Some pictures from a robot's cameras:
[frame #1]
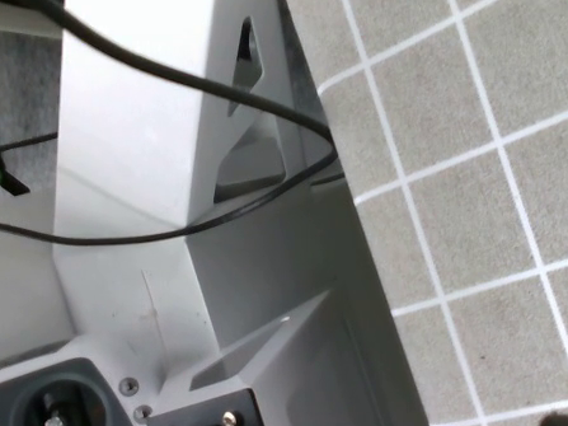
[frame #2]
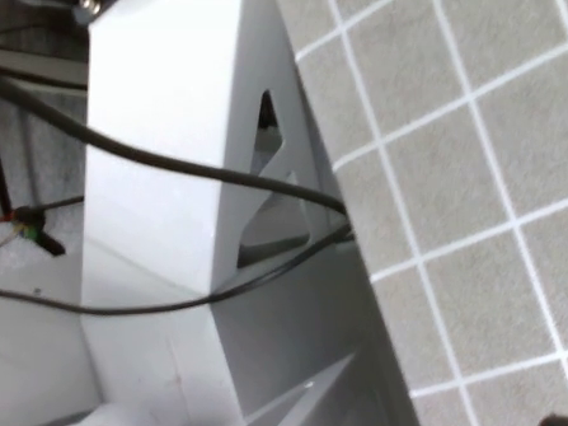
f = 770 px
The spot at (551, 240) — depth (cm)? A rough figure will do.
29 cm
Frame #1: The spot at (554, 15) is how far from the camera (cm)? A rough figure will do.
30 cm
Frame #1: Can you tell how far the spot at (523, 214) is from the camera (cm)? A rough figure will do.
30 cm
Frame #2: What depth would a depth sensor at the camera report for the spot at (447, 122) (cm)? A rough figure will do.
32 cm
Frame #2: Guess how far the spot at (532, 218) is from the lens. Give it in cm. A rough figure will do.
30 cm
